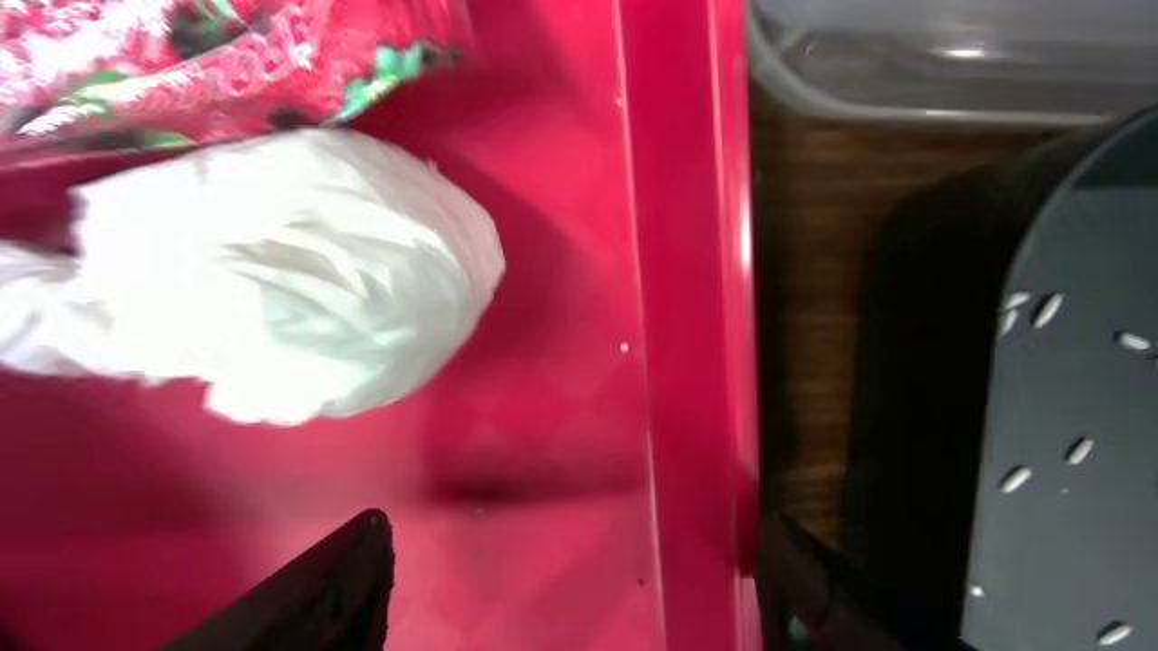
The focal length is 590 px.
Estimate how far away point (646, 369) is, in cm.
10.9
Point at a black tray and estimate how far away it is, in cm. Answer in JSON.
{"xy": [1068, 400], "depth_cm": 11.7}
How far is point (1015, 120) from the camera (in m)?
0.105
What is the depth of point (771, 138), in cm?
10.3
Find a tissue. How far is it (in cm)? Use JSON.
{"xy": [272, 297], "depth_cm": 7.2}
